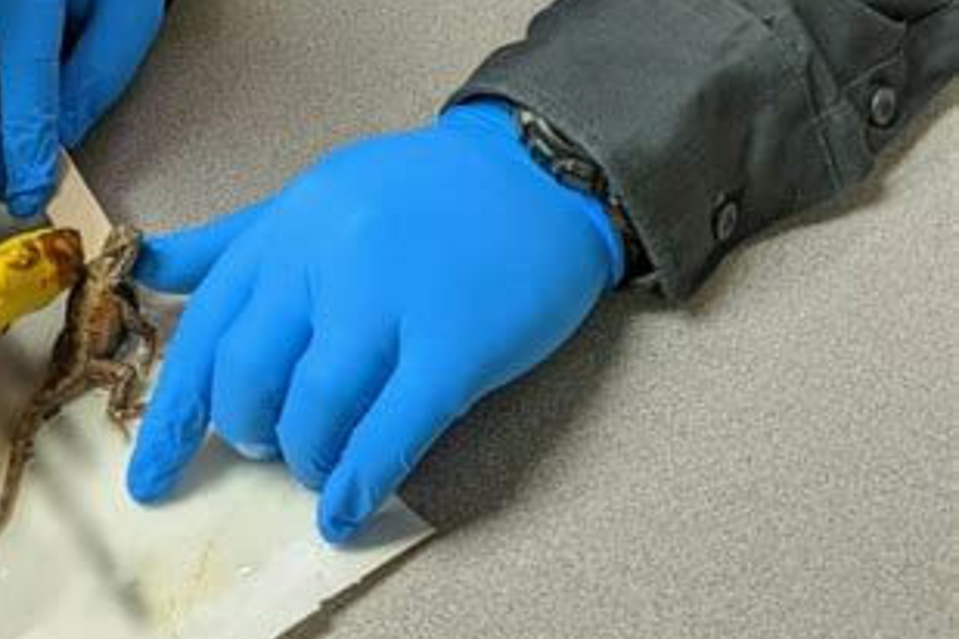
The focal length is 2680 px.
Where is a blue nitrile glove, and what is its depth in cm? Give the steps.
Pixel: (370, 308)
Edge pixels: (128, 469), (569, 190)
Size in pixels = √((569 − 128)² + (469 − 190)²) = 522 px
True size ≈ 16.6 cm
Distance = focal length × true size ÷ size in pixels = 2680 × 16.6 ÷ 522 = 85.2 cm
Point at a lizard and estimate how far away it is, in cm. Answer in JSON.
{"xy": [72, 376], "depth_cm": 89.2}
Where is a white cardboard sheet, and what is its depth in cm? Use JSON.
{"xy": [72, 559], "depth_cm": 83.7}
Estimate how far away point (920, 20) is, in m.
0.93
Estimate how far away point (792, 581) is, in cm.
78.8
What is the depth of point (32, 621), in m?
0.82
